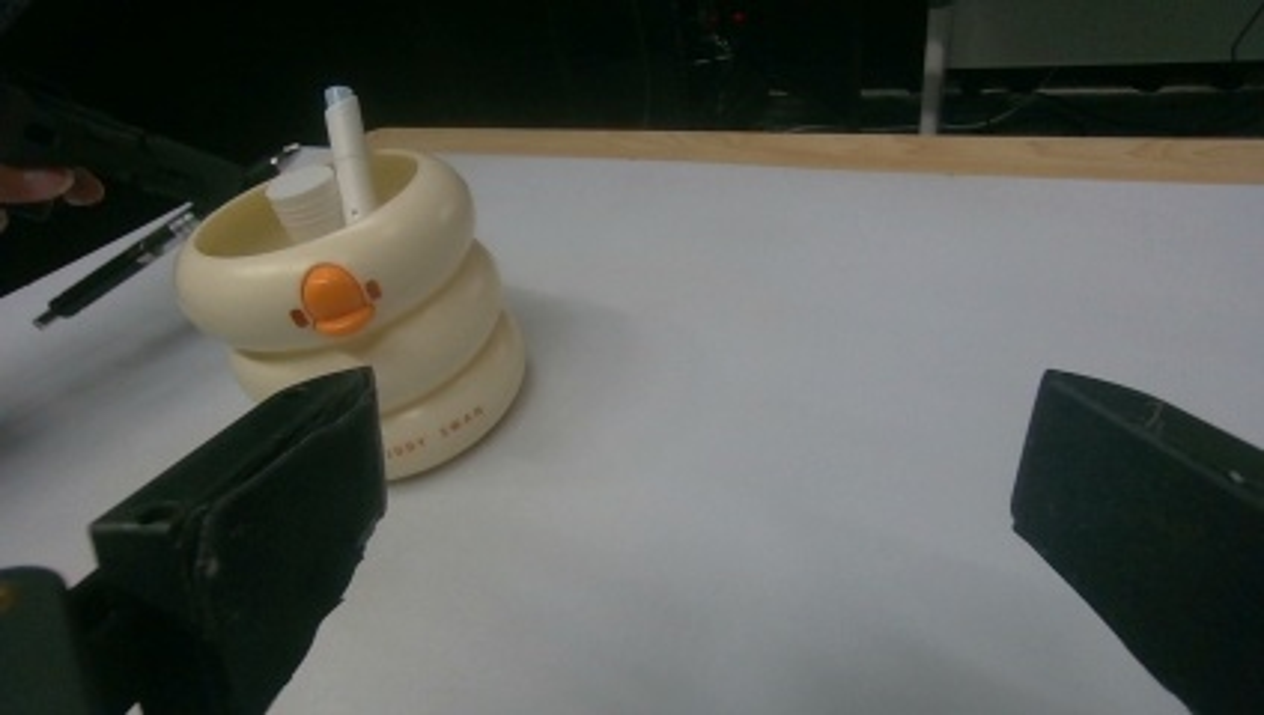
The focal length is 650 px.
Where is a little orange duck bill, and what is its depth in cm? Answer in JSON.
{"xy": [335, 299], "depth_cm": 19.1}
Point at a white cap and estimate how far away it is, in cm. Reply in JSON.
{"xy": [305, 192], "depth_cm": 23.2}
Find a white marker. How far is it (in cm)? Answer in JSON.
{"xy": [350, 147], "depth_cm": 21.8}
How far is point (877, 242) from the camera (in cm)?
31.2
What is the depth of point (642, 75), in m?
1.510
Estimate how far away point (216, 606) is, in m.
0.057
